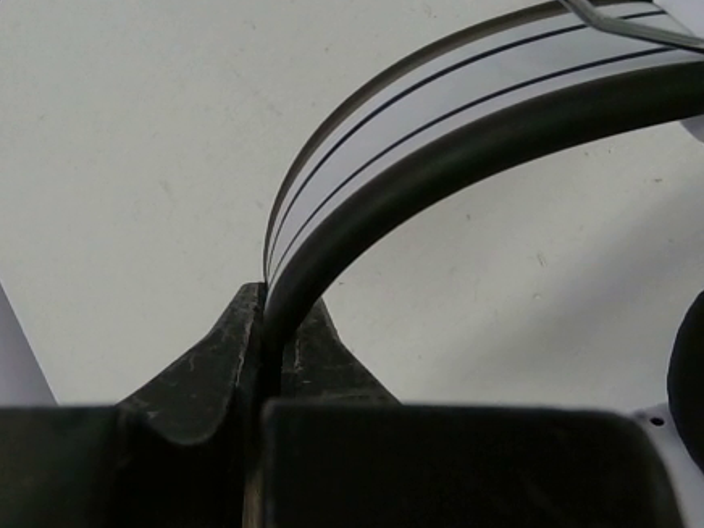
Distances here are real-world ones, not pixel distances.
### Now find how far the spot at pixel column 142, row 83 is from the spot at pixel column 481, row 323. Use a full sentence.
Between the spot at pixel column 481, row 323 and the spot at pixel column 142, row 83, the distance is 317 millimeters.

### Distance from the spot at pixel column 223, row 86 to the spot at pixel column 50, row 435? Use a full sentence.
In the real scene, the spot at pixel column 50, row 435 and the spot at pixel column 223, row 86 are separated by 433 millimeters, point to point.

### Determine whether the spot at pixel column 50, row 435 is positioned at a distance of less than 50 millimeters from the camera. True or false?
True.

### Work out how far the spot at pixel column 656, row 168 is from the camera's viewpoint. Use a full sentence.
The range from the camera to the spot at pixel column 656, row 168 is 305 millimeters.

